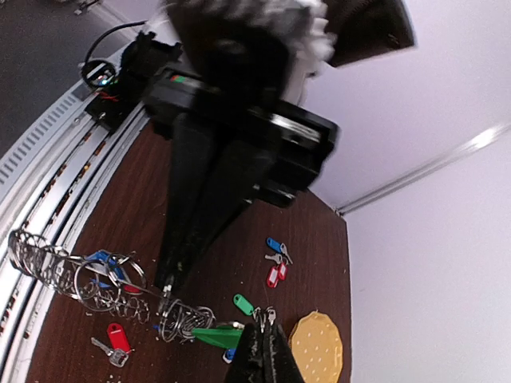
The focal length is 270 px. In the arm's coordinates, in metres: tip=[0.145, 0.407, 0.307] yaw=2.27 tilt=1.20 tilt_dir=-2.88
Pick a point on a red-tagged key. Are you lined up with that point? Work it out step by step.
Red-tagged key: at (116, 331)
Spot straight below the gripper: (87, 327)
Gap right in the picture ~ 0.038 m
Gap up in the picture ~ 0.003 m
Picture right, in the arm's axes = (cos(yaw), sin(yaw)) = (cos(2.27), sin(2.27)) = (-0.644, 0.765)
Picture up, in the arm's axes = (-sin(yaw), cos(yaw)) = (-0.765, -0.644)
Move = gap right * picture right + gap up * picture up = 0.038 * (-0.644, 0.765) + 0.003 * (-0.765, -0.644) = (-0.027, 0.027) m
New position = tip + move = (0.145, 0.407) + (-0.027, 0.027) = (0.118, 0.434) m
Length of the move = sqrt((-0.027)**2 + 0.027**2) = 0.038 m
Lined up (within 0.02 m)? 0.038 >= 0.02, so no
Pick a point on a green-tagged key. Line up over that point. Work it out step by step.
Green-tagged key: at (242, 303)
Spot straight below the gripper: (87, 327)
Gap right in the picture ~ 0.255 m
Gap up in the picture ~ 0.081 m
Picture right, in the arm's axes = (cos(yaw), sin(yaw)) = (cos(2.27), sin(2.27)) = (-0.644, 0.765)
Picture up, in the arm's axes = (-sin(yaw), cos(yaw)) = (-0.765, -0.644)
Move = gap right * picture right + gap up * picture up = 0.255 * (-0.644, 0.765) + 0.081 * (-0.765, -0.644) = (-0.226, 0.143) m
New position = tip + move = (0.145, 0.407) + (-0.226, 0.143) = (-0.081, 0.550) m
Length of the move = sqrt((-0.226)**2 + 0.143**2) = 0.267 m
Lined up already (within 0.02 m)? 0.267 >= 0.02, so no
